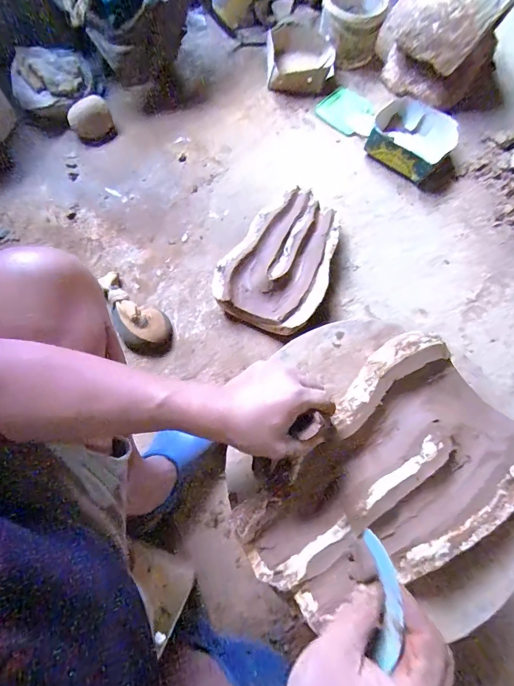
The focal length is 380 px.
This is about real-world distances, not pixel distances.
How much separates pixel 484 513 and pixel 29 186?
1.071 meters

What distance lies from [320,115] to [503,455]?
990 mm

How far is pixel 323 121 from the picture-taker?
1.061 meters

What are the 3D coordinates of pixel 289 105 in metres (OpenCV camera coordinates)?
(0.090, -0.664, 1.052)

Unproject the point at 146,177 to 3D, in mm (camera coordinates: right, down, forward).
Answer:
(-282, -421, 962)

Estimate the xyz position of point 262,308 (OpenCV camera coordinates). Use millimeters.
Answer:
(11, -73, 806)

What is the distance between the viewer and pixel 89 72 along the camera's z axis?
99.4cm

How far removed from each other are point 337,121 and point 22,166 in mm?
840

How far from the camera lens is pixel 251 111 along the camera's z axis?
1.038 metres

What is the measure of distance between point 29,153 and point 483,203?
116.2 cm

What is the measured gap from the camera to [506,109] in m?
1.078

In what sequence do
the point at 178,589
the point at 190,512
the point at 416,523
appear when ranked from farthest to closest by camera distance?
1. the point at 190,512
2. the point at 178,589
3. the point at 416,523

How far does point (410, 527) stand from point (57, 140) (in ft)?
3.741

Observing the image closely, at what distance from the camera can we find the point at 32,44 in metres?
0.884

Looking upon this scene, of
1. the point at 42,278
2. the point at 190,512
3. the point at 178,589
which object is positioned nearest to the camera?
the point at 42,278

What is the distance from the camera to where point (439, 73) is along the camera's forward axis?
99.1cm

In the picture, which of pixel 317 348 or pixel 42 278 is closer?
pixel 42 278

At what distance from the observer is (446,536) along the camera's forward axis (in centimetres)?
41.7

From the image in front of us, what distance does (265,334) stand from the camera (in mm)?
822

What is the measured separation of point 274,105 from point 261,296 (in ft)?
2.003

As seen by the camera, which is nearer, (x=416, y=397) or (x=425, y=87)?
(x=416, y=397)

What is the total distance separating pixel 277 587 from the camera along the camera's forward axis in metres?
0.409

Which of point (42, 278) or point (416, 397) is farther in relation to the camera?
point (416, 397)
